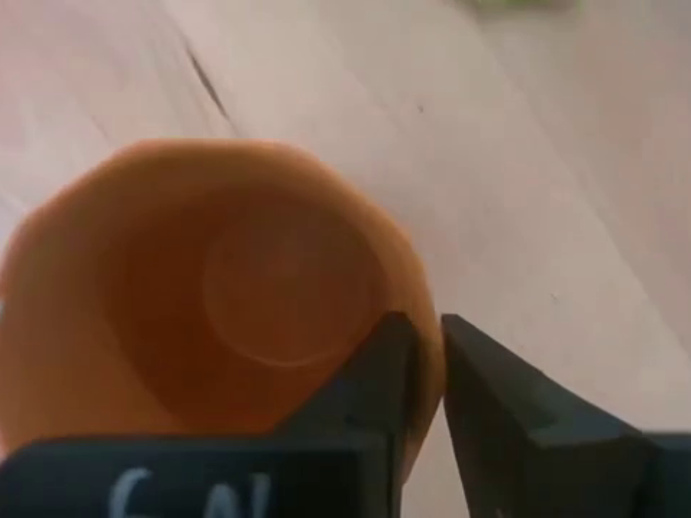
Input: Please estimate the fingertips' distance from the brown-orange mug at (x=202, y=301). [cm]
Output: Roughly 8.7 cm.
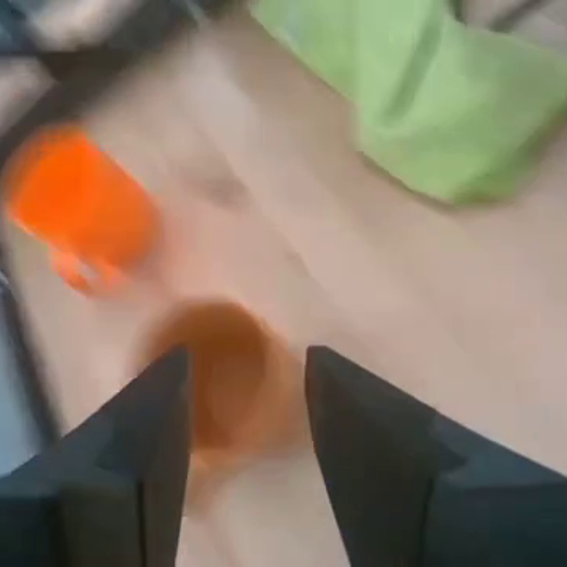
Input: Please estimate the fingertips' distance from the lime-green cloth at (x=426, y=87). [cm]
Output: Roughly 30.4 cm.
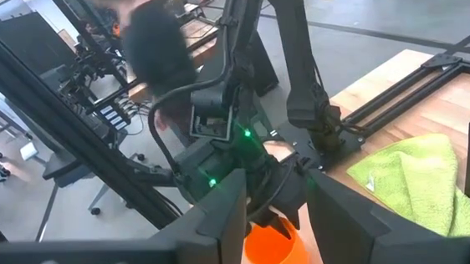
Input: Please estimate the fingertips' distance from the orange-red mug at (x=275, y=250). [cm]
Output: Roughly 37.3 cm.
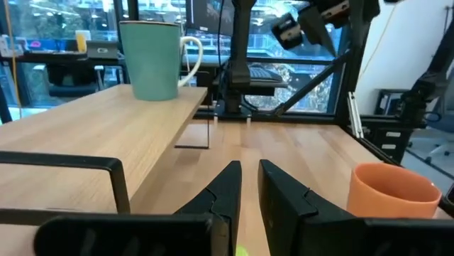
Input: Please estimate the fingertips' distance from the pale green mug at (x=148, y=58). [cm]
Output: Roughly 31.1 cm.
